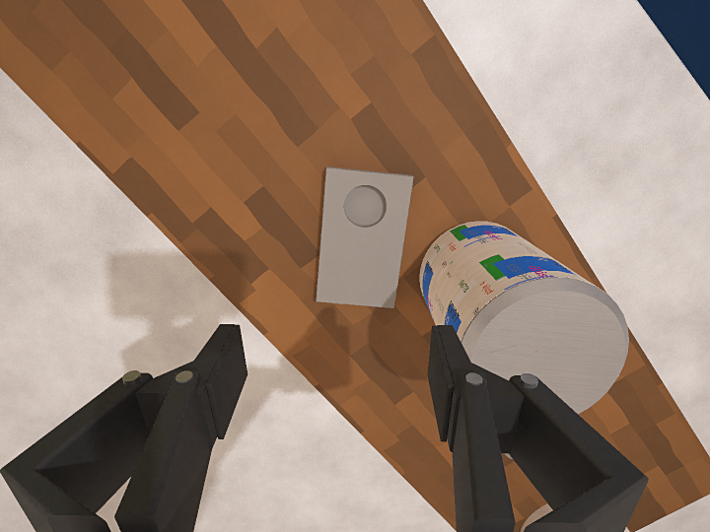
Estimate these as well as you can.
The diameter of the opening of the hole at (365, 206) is 27 millimetres.
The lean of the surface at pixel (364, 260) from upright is 90°.
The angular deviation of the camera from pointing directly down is 19°.
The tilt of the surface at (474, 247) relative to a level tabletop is 90°.
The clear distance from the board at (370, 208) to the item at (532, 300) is 14 millimetres.
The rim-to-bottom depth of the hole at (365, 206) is 6 millimetres.
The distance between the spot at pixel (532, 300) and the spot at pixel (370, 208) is 124 millimetres.
